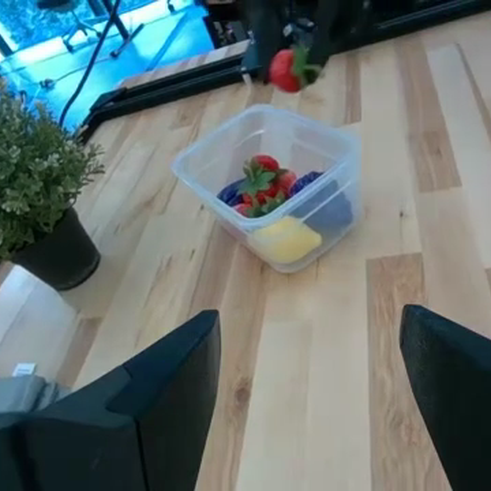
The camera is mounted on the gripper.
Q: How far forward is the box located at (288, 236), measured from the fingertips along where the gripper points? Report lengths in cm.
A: 24.8
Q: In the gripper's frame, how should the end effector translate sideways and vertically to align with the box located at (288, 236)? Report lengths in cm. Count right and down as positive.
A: (0.6, 5.8)
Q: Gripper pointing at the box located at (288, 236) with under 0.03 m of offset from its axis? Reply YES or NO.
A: NO
